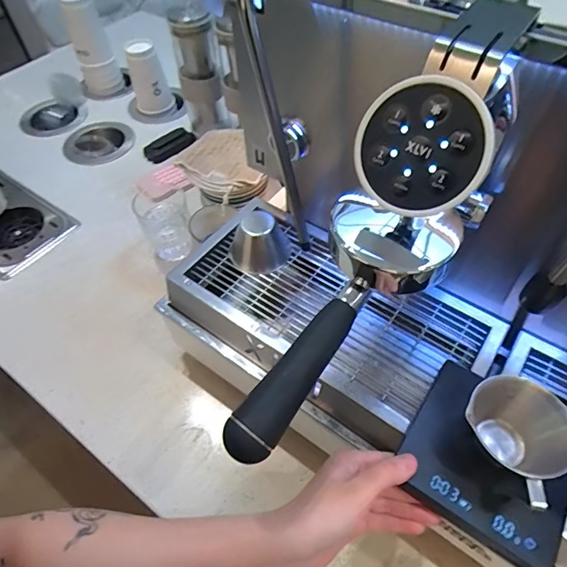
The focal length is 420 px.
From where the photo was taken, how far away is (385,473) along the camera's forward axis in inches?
12.61

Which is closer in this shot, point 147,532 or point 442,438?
point 147,532

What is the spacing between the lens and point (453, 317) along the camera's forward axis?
456mm

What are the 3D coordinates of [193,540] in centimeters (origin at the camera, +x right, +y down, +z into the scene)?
(-6.6, 18.8, 30.9)

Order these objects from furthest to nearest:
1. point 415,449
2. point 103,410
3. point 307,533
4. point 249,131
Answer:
point 103,410 → point 249,131 → point 415,449 → point 307,533

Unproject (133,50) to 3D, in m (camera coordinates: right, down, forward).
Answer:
(-0.320, -0.497, 0.898)

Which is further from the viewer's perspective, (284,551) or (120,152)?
(120,152)

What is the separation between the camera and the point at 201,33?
29.90 inches

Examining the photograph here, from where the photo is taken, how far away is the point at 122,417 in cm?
56.0

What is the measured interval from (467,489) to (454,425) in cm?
4.9

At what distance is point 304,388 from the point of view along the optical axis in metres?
0.288

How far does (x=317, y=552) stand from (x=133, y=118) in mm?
959

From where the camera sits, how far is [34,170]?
3.082 ft

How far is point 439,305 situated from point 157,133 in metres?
0.746

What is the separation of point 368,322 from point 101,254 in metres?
0.511

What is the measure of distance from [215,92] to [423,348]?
668mm

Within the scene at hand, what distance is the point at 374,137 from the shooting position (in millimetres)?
263

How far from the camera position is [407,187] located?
0.261 m

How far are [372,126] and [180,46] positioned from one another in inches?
26.35

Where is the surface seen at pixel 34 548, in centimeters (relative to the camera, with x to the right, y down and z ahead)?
(-17.5, 18.7, 29.7)

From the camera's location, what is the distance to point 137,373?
0.598m

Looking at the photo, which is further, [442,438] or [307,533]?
[442,438]

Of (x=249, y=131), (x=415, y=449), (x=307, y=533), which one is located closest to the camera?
(x=307, y=533)
